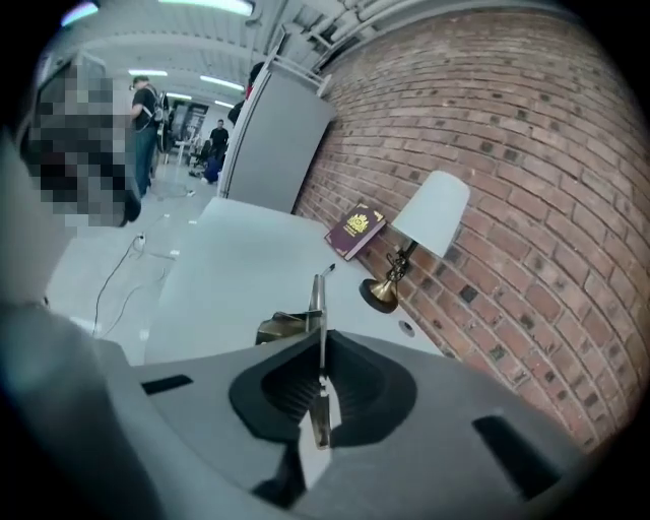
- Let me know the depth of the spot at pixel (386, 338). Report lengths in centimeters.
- 32cm
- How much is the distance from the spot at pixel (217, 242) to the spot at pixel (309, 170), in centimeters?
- 108cm
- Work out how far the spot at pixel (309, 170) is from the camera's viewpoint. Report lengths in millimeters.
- 1175mm
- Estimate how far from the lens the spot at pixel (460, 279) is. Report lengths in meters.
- 0.35m
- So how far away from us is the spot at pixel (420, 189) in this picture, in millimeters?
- 334mm
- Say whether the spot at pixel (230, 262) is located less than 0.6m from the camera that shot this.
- Yes
